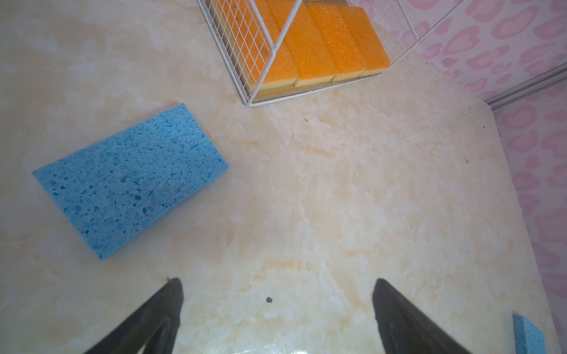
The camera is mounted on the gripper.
Operator: If a flash went off at the camera, which object would its light reach first, the orange sponge at (327, 16) or the blue sponge at (117, 185)?
Robot: the blue sponge
Operator: From the wrist camera's view, which side of the orange sponge at (327, 16) faces toward the gripper: right or left?
Robot: left
Operator: Sliding the orange sponge at (327, 16) away from the blue sponge at (117, 185)? Push it left or right, as the camera sees it?
Robot: right
